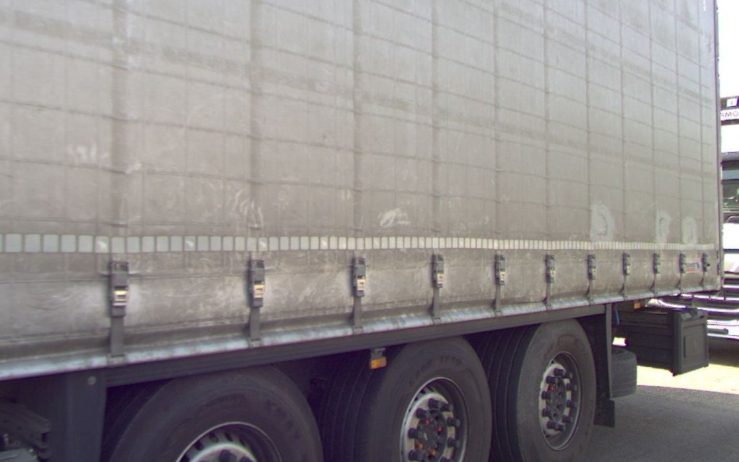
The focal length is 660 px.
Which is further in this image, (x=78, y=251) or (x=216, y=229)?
(x=216, y=229)

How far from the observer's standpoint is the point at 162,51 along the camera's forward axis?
2.08m

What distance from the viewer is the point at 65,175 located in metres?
1.83

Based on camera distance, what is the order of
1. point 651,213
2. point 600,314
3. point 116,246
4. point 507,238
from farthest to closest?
point 600,314 > point 651,213 > point 507,238 > point 116,246

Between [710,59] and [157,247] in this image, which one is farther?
[710,59]

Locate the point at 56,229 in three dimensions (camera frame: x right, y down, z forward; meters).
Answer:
(-0.91, -0.01, 1.79)

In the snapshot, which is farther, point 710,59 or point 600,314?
point 710,59

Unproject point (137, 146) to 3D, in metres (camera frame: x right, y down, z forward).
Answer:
(-0.74, -0.26, 2.02)

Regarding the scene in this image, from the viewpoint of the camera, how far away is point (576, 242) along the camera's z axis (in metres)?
4.30

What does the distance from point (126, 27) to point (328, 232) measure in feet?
3.42

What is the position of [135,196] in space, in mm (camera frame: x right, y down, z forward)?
(-743, -107, 2000)

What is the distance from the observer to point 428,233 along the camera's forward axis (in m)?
3.09

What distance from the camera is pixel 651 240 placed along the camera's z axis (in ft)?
17.2

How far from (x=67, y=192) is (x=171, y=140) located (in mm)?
440

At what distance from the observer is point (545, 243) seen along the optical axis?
158 inches

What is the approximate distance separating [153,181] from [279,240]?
0.53 metres

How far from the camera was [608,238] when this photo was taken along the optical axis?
467cm

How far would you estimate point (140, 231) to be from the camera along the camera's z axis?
76.8 inches

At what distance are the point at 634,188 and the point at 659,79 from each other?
3.26 feet

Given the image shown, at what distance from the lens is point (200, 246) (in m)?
2.20

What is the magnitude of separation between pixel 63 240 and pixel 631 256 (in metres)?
4.01

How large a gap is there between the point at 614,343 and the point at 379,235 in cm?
376

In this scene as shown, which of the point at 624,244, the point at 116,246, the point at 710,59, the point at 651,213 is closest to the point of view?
the point at 116,246
